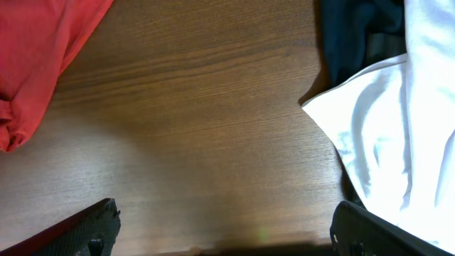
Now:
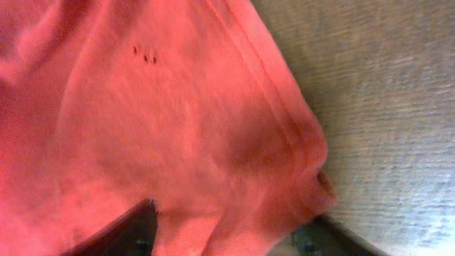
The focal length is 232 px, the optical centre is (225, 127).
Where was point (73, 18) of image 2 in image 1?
out of view
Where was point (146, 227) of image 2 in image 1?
on the gripper
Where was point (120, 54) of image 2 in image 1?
out of view
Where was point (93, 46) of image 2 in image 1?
out of view
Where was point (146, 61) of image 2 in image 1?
out of view
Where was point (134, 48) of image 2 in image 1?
out of view
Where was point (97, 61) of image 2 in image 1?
out of view
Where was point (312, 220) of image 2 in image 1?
on the gripper
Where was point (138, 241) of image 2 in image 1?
on the gripper
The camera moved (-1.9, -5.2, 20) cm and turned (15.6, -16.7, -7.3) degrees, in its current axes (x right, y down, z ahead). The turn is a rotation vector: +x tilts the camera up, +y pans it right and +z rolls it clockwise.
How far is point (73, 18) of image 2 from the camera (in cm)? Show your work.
Same point in image 1: out of view, so can't triangulate
Estimated depth ≈ 13.4 cm
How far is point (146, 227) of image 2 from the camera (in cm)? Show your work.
Same point in image 1: it moves with the camera, so can't triangulate
Estimated depth ≈ 7.7 cm
